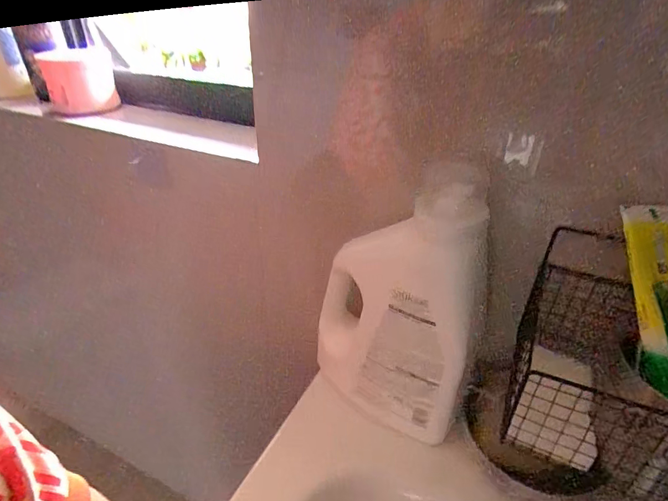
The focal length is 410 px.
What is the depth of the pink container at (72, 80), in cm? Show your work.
Edge pixels: (45, 85), (113, 71)
Real size ≈ 11.3 cm
Size in pixels = √((113 - 45)² + (85 - 71)²) = 69 px
Distance from the camera = focal length × real size / size in pixels = 410 × 11.3 / 69 = 67.1 cm
